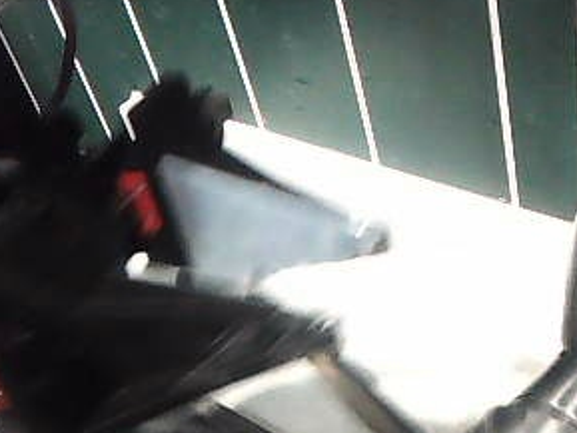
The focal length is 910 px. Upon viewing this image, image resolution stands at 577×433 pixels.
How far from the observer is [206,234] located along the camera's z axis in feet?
0.901

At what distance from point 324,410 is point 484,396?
0.227ft

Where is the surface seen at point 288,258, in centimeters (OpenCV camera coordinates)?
(0.0, 1.2, 26.2)

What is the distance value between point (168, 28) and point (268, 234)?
9.97 inches

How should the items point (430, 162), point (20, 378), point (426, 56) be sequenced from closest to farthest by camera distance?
1. point (20, 378)
2. point (426, 56)
3. point (430, 162)

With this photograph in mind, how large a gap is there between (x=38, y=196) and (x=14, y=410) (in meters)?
0.059

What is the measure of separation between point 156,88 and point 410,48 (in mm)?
124

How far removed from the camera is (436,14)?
34.5 centimetres

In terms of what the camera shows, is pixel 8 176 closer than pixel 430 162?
Yes

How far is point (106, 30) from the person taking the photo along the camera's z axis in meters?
0.533

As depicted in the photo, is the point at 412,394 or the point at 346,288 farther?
the point at 346,288

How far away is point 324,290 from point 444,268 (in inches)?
2.68

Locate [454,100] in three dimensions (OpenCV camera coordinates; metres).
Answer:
(0.066, -0.047, 0.364)

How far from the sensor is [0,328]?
22.6 cm

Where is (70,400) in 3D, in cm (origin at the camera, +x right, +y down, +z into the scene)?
(-5.7, 4.8, 24.5)

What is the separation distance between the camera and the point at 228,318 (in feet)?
0.734

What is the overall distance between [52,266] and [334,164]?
233 mm

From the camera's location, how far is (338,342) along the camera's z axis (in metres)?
0.222

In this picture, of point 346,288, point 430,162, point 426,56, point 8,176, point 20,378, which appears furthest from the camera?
point 346,288

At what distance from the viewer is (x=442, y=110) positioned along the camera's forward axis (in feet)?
1.222

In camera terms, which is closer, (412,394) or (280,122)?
(412,394)

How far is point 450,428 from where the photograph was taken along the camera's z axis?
35.7cm

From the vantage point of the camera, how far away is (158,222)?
0.283m
